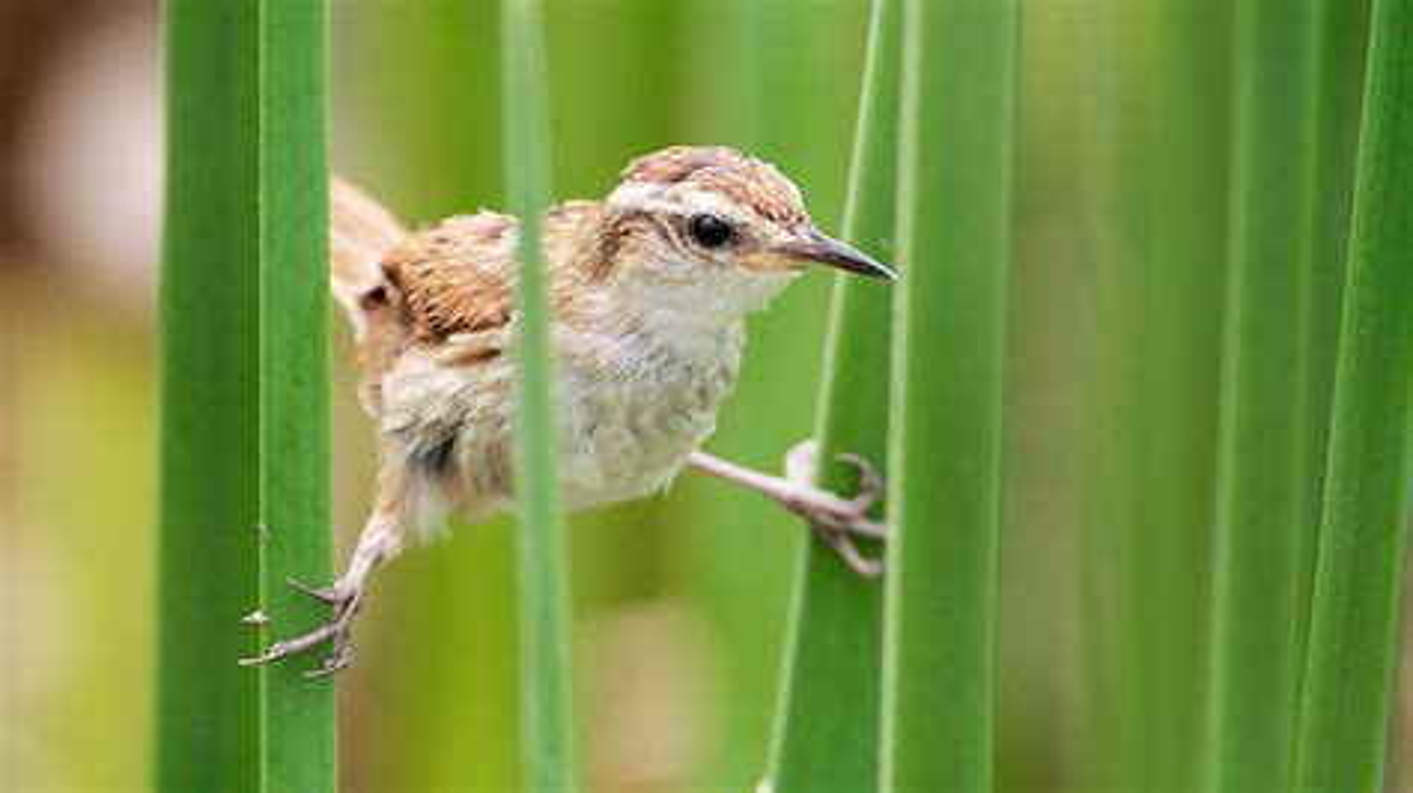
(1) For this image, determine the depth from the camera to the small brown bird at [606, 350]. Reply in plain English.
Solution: Estimated at 13.9 inches.
